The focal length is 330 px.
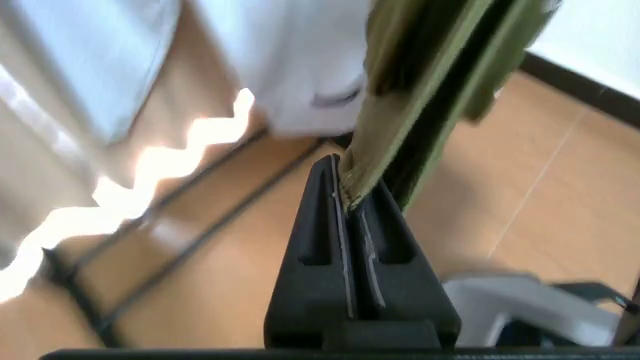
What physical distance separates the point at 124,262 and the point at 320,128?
58.7cm

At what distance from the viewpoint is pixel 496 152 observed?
1020mm

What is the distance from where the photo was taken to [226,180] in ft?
3.100

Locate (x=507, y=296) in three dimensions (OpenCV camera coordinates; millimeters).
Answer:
(308, 187, 522)

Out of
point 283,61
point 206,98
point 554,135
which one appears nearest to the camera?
point 283,61

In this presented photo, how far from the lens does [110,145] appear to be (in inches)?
29.09

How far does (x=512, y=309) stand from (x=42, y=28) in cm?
87.4

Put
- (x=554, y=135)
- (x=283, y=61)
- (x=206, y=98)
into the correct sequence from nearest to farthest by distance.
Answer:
(x=283, y=61) < (x=206, y=98) < (x=554, y=135)

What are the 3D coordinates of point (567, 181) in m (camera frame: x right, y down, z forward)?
(0.754, 0.000, 0.969)

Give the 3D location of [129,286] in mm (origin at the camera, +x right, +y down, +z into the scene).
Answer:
(-450, 252, 774)

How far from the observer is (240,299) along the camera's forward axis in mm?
778

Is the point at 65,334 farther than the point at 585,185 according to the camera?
No

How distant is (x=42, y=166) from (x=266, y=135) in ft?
1.859

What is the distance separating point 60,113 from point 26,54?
0.120m

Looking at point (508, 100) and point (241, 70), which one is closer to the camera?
point (241, 70)

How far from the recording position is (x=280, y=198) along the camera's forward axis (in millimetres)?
931

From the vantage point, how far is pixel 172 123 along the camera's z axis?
81.2 cm

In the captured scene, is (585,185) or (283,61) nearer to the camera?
(283,61)

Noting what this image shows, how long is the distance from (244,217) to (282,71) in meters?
0.431

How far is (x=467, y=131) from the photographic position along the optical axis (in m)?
1.061

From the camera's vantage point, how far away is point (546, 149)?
1.036 m

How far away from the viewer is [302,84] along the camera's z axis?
0.652m

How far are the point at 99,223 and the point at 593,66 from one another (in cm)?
161.0
